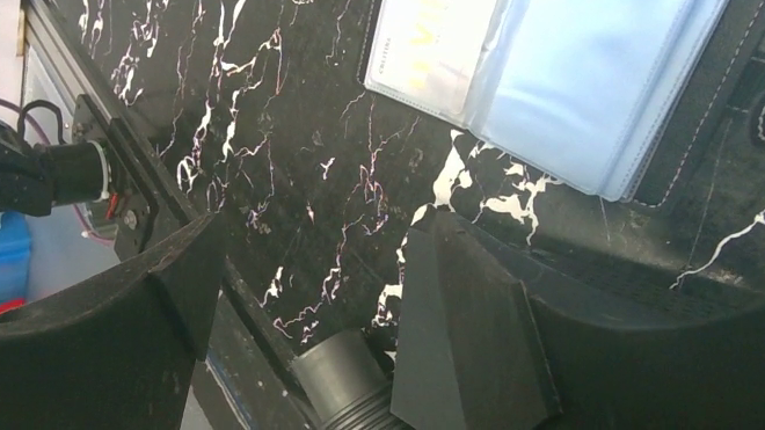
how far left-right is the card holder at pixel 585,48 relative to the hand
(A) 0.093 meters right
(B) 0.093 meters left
A

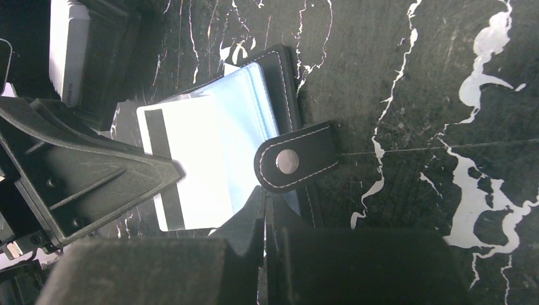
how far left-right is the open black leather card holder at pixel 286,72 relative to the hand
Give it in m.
0.010 meters right.

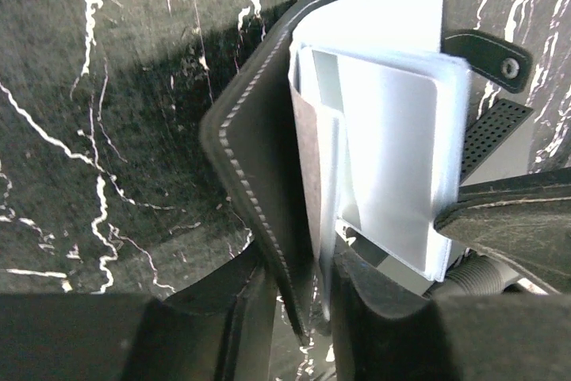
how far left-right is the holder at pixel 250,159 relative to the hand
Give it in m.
0.010 meters left.

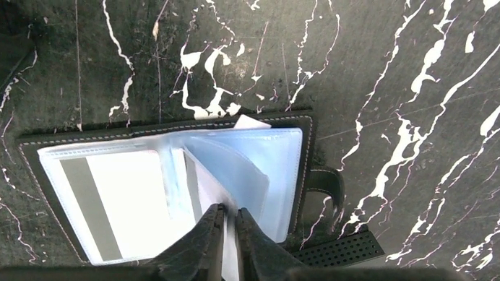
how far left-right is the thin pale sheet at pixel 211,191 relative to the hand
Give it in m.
0.009 meters left.

